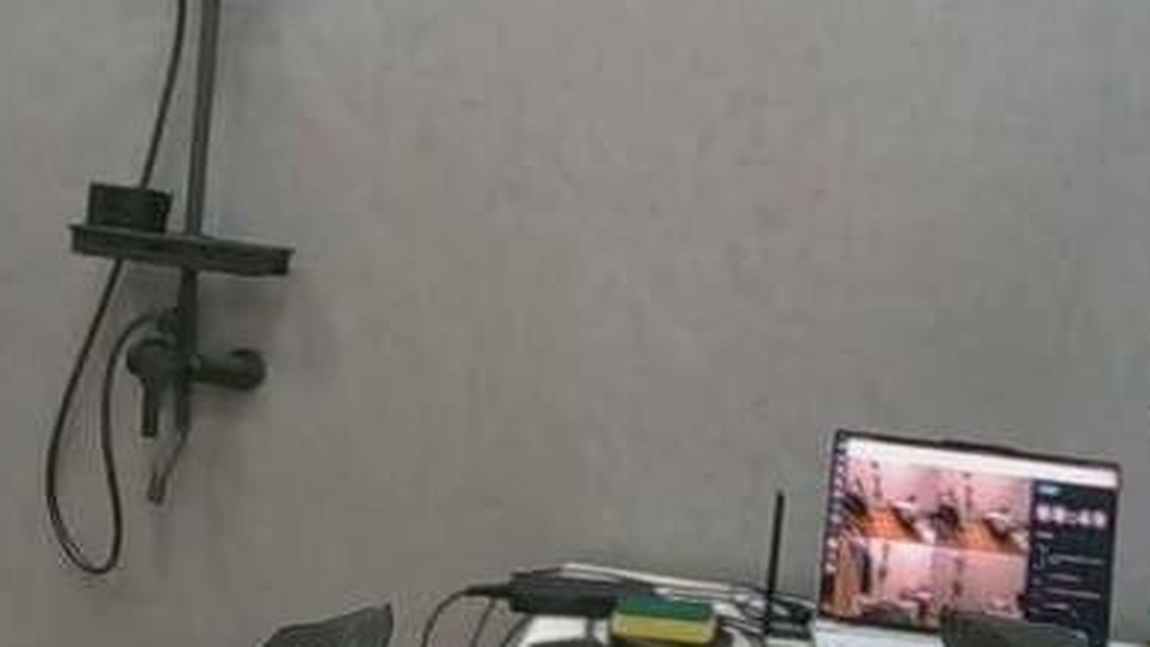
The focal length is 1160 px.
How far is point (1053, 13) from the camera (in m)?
1.500
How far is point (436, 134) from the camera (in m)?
1.609
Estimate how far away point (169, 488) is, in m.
1.712
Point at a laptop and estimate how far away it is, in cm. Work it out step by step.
Location: (944, 533)
Edge pixels: (822, 576), (1110, 604)
Apparent size = √((1110 − 822)² + (604 − 576)²) = 289 px
Actual size ≈ 34.8 cm
Depth = focal length × actual size / apparent size = 1160 × 34.8 / 289 = 139.7 cm
